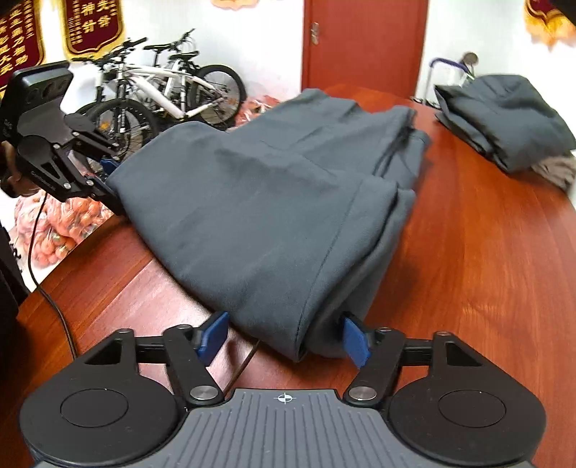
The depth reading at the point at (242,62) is 207.4 cm.
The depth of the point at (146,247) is 22.3 cm.
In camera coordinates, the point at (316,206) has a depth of 16.3 cm.
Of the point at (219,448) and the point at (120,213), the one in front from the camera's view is the point at (219,448).
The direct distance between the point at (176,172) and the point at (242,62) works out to 253.7 cm.
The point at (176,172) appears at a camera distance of 23.7 cm.
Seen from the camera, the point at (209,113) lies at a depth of 210.0 cm.
